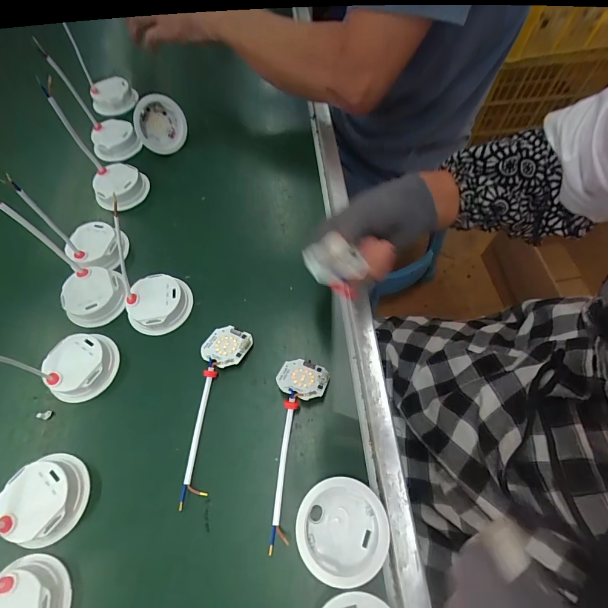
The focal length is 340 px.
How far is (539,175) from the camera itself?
353 millimetres

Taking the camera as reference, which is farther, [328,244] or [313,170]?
[313,170]

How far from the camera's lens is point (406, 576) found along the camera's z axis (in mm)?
269

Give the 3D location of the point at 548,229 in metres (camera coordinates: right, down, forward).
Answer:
(0.272, -0.082, 0.378)

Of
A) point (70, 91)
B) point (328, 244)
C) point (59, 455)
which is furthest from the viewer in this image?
point (70, 91)

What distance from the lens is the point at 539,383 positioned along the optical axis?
0.336 m

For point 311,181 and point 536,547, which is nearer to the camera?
point 536,547

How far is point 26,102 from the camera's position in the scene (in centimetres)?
38.7

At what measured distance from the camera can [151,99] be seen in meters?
0.471

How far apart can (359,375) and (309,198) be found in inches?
17.97

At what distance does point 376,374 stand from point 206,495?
0.630ft

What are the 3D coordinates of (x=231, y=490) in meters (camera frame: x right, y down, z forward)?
(-0.065, 0.168, 0.308)

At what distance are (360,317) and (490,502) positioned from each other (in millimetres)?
243

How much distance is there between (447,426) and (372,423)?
14.3 centimetres

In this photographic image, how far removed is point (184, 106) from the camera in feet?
2.422

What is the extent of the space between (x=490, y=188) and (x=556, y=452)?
25.7 centimetres

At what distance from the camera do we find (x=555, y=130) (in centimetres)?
33.9

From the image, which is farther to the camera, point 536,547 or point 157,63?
point 157,63

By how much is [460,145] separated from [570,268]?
0.890 metres

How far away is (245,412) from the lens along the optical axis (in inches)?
13.18

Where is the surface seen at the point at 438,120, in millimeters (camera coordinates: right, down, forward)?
(230, -314, 583)

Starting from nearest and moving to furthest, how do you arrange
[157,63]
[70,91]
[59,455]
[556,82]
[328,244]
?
1. [328,244]
2. [59,455]
3. [70,91]
4. [157,63]
5. [556,82]

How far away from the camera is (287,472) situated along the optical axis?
1.013 feet
